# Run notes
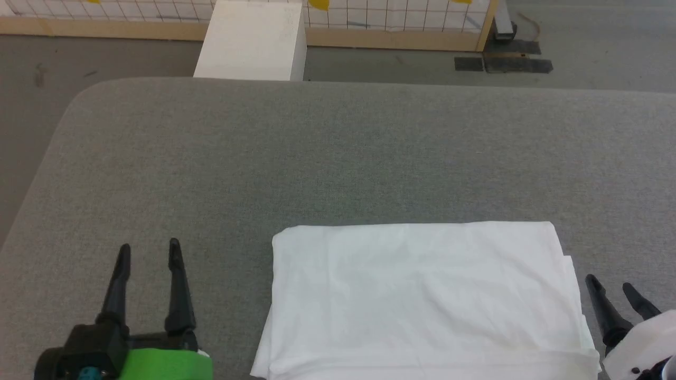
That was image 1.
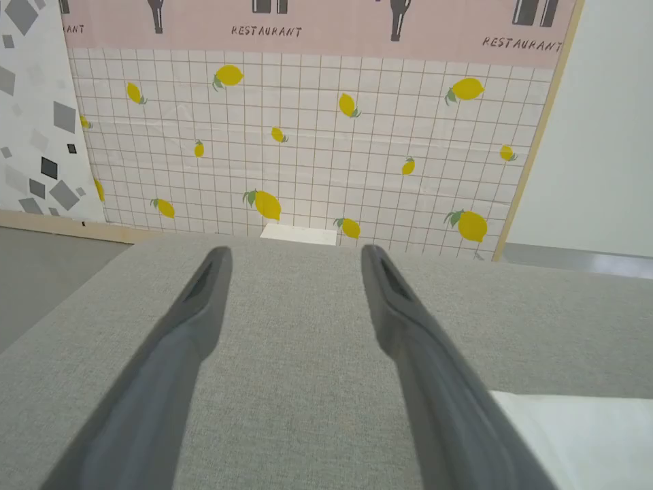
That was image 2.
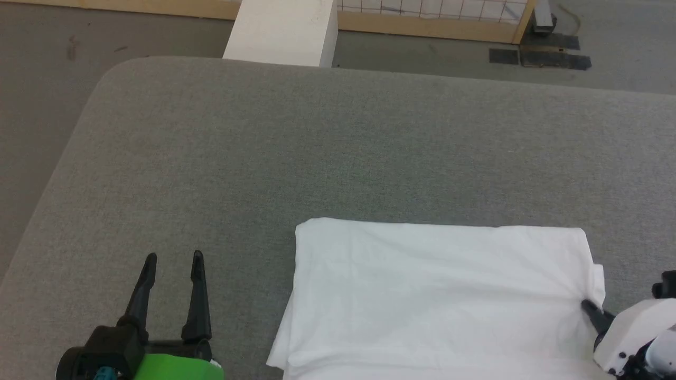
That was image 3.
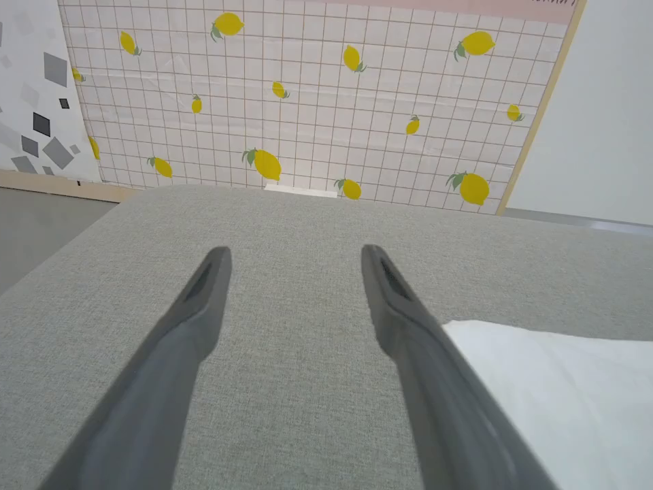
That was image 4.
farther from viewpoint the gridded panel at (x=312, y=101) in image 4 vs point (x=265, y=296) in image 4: the gridded panel at (x=312, y=101) in image 4
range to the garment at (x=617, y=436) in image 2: 265mm
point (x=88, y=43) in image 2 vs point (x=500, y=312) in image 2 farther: point (x=88, y=43) in image 2
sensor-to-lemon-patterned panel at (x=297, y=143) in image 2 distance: 923mm
